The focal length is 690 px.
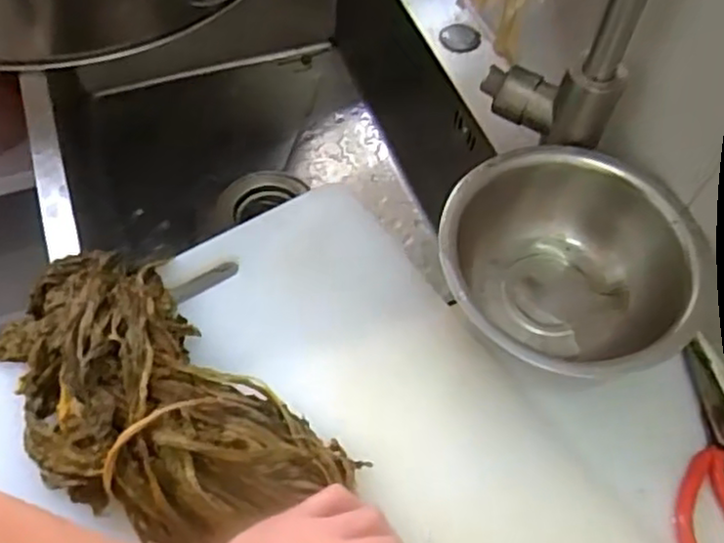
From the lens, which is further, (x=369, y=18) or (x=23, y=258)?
(x=23, y=258)

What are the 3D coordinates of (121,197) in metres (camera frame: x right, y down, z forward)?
(-0.264, -0.081, 0.760)

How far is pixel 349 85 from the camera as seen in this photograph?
0.85 metres

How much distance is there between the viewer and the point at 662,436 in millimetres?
458

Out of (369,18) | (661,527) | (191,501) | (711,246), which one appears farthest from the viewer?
(369,18)

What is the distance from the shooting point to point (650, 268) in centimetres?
47.5

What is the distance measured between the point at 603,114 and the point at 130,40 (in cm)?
42.3

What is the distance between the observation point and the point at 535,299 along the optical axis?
511mm

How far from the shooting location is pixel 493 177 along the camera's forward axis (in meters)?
0.50

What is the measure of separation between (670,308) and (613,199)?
83 mm

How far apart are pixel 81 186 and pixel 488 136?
0.44m

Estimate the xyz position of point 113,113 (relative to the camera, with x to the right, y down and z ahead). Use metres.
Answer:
(-0.297, -0.189, 0.829)

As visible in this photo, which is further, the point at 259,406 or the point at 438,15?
the point at 438,15

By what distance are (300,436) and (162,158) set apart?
47.8 cm

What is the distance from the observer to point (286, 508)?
1.282ft

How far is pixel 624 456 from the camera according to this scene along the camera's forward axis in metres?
0.46

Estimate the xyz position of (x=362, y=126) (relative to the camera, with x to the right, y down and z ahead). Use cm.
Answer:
(0.0, -17.1, 81.5)

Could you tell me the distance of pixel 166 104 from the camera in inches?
33.31

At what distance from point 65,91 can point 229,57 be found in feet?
0.64

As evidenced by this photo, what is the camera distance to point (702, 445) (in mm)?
451

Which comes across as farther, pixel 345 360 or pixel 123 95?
pixel 123 95

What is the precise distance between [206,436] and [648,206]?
32.6cm

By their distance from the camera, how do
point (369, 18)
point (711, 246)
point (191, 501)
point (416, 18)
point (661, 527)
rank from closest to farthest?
point (191, 501)
point (661, 527)
point (711, 246)
point (416, 18)
point (369, 18)
